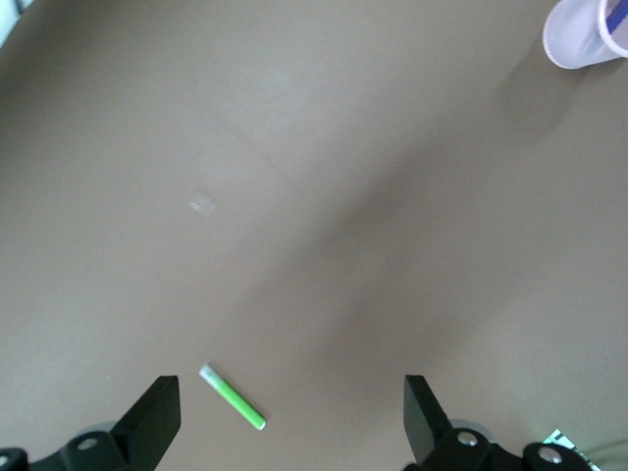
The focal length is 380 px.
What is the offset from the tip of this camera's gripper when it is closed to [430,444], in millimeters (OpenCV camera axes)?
(45, 0, -50)

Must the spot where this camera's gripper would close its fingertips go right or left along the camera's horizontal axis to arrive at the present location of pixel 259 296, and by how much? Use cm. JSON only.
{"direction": "left", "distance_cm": 6.9}

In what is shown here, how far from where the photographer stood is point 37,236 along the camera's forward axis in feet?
1.623

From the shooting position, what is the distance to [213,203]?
489mm

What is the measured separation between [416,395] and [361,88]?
0.403 m

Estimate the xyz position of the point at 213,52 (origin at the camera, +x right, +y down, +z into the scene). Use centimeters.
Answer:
(-12.2, -22.0, 44.3)

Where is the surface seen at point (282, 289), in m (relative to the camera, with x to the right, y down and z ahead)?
(-0.048, 0.069, 0.522)

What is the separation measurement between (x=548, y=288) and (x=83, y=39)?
67.3 centimetres

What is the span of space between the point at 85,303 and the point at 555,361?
26.85 inches

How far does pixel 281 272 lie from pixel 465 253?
251mm

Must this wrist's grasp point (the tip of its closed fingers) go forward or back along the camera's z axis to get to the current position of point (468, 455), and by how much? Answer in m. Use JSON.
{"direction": "back", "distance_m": 0.068}

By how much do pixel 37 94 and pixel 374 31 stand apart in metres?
0.407

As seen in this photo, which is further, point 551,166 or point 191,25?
point 551,166

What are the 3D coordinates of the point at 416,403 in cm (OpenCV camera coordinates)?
(3.4, 5.6, 12.9)

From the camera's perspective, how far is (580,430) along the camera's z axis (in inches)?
23.41

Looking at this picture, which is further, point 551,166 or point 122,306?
point 122,306

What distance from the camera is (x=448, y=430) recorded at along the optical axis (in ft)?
0.368

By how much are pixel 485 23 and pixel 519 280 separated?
0.333 meters

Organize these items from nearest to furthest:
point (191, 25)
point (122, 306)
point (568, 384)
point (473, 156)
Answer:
point (191, 25) → point (473, 156) → point (122, 306) → point (568, 384)

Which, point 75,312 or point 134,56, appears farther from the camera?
point 75,312

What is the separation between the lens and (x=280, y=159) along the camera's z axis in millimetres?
477

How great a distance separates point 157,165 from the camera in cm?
47.5

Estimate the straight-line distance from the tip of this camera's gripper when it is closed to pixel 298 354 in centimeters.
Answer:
39.8

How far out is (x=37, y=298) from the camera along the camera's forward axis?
517 mm

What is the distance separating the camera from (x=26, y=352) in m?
0.537

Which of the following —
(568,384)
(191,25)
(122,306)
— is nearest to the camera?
(191,25)

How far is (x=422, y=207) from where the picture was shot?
497mm
